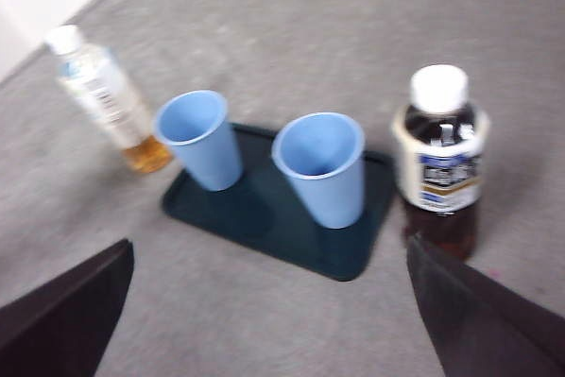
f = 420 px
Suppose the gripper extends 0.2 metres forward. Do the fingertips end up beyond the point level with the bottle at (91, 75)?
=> no
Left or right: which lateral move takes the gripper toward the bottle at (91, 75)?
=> left
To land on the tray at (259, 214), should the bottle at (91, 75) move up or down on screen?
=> down
